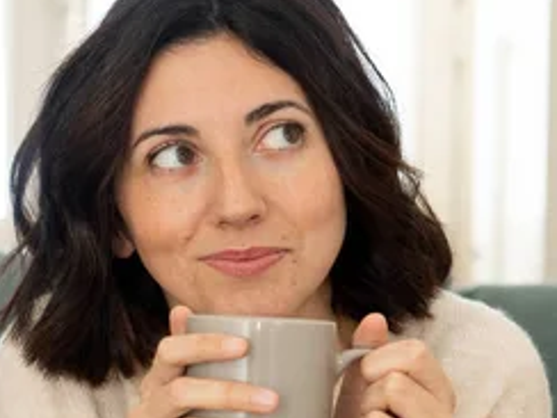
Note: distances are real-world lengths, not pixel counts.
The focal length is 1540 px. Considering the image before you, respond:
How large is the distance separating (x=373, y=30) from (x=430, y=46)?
0.32 ft

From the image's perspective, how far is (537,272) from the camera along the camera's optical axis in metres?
2.35

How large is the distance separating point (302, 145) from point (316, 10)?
104 mm

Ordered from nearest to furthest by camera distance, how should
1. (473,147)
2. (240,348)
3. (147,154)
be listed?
1. (240,348)
2. (147,154)
3. (473,147)

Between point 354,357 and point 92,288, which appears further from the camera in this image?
point 92,288

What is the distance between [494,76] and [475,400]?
137 cm

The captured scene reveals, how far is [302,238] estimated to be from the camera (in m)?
1.02

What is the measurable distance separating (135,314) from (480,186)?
4.24 feet

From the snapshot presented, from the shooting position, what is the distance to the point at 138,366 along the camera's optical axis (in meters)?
1.18

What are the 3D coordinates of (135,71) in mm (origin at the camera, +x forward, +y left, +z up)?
(1054, 96, 92)

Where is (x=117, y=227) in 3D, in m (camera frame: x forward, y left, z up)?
(1.14, 0.12, -0.01)

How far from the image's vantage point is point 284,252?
3.34ft

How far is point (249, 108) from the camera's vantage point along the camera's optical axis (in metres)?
1.03

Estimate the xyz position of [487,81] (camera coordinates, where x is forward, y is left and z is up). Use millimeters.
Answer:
(2458, -333, 204)

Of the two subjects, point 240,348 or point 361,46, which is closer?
point 240,348

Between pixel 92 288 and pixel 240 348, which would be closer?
pixel 240 348

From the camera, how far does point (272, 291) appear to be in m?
1.02

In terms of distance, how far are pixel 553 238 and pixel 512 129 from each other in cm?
23

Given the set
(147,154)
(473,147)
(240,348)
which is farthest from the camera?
(473,147)

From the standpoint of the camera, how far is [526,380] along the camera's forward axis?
1179 millimetres

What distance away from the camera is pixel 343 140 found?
1.07 metres

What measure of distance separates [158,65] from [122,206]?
0.34 feet

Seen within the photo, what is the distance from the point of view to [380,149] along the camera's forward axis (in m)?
1.09
